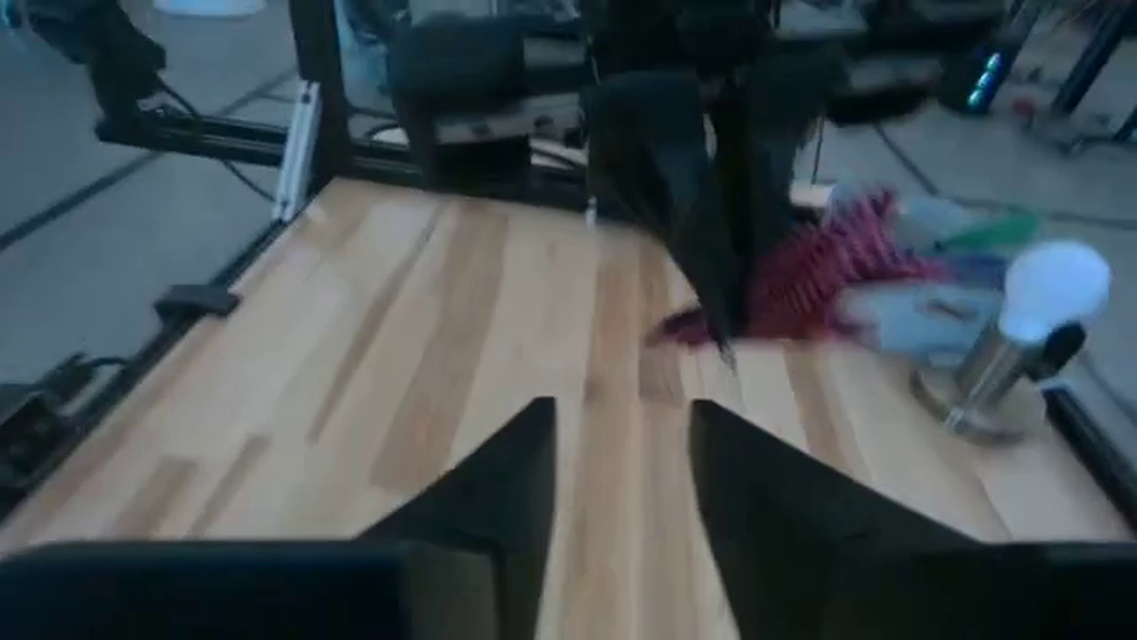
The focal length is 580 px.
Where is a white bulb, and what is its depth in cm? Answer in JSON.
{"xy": [1056, 287], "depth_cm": 41.3}
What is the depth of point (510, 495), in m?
0.068
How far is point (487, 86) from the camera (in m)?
0.165
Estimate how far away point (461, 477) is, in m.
0.073
